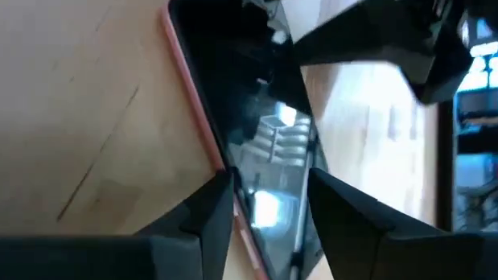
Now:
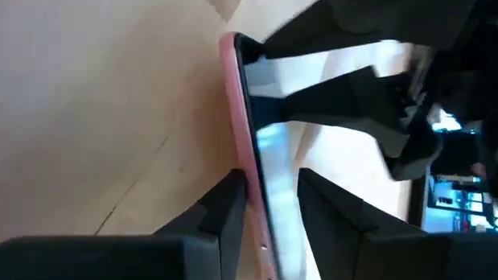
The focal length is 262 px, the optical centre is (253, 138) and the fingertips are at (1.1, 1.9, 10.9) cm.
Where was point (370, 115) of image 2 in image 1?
[391, 42]
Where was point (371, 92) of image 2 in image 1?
[391, 17]
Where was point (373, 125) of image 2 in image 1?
[395, 51]
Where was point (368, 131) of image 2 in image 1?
[390, 59]
